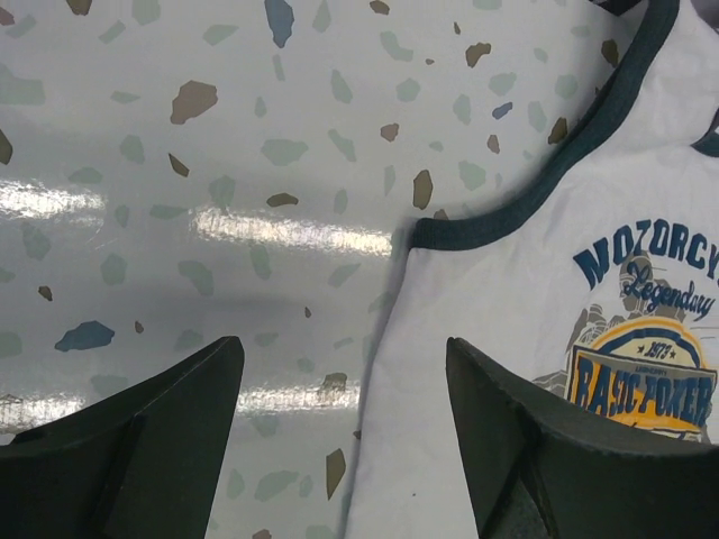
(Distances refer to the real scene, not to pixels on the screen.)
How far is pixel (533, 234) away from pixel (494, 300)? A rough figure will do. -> 5 cm
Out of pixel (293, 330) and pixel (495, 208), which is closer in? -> pixel (293, 330)
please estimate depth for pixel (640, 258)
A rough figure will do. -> 32 cm
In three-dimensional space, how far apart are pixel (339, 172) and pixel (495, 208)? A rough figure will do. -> 10 cm
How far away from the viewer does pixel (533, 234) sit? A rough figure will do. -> 27 cm
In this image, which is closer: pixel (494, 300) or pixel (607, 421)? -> pixel (607, 421)
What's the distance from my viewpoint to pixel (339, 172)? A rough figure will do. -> 21 cm
